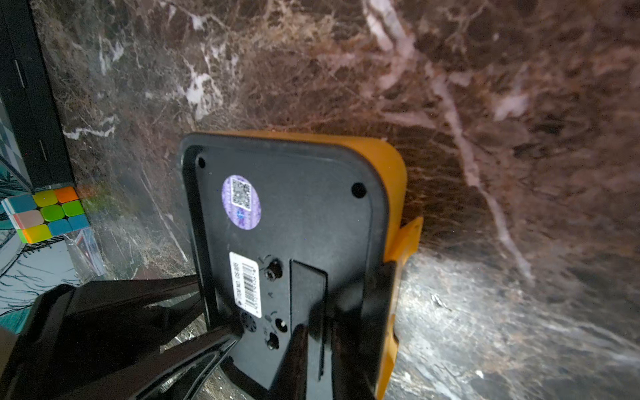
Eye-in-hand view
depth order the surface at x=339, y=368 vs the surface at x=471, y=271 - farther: The surface at x=471, y=271
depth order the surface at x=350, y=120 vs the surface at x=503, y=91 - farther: The surface at x=350, y=120
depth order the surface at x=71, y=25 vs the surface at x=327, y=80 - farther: The surface at x=71, y=25
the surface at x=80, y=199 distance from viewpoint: 30.4 cm
